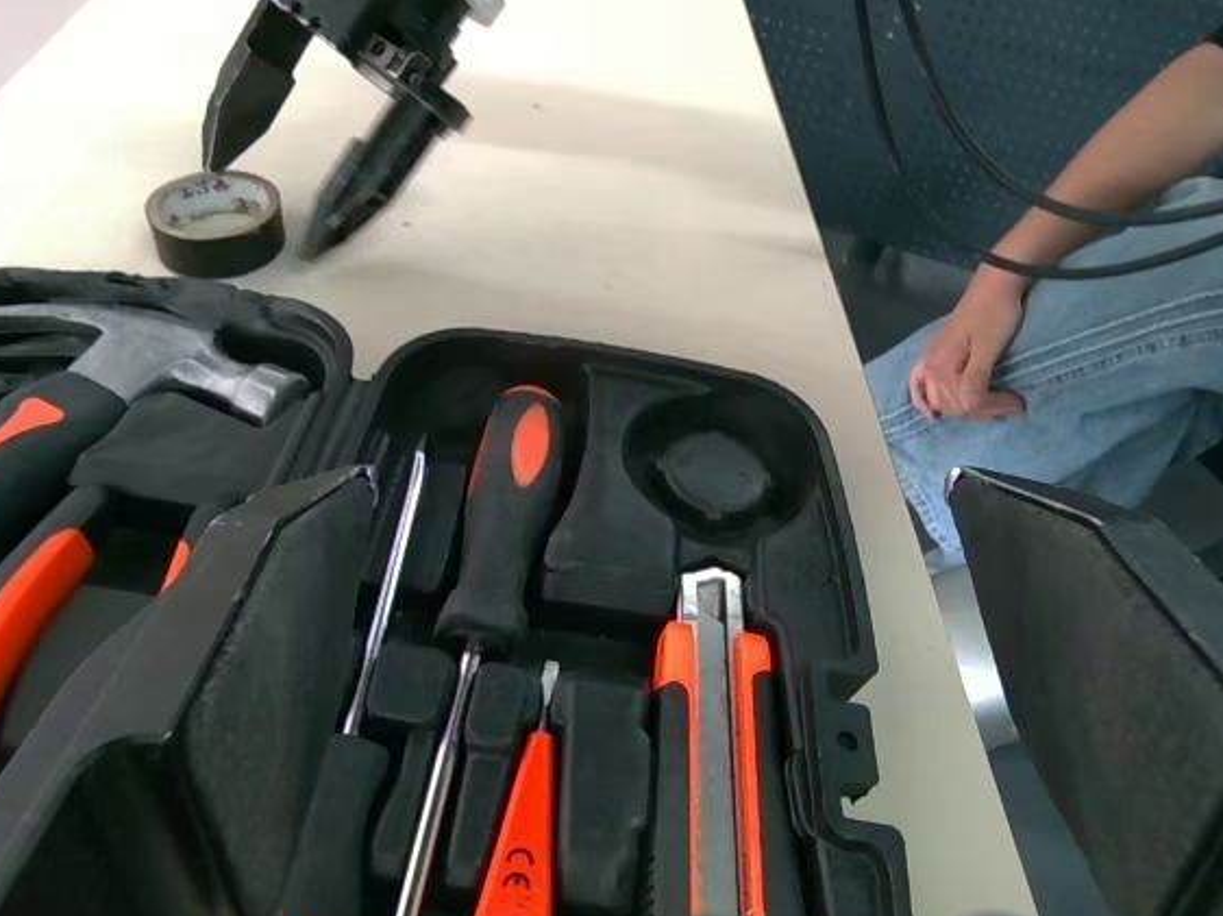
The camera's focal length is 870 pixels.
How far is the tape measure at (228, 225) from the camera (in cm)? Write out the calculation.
True size ~ 4.5 cm
Edges: (151, 225), (281, 225)
Size in the image = 281 - 151 = 130 px
Distance = focal length * true size / size in the image = 870 * 4.5 / 130 = 30.1 cm
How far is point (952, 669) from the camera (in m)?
0.247
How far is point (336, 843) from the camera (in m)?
0.174
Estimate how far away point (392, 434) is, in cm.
25.4
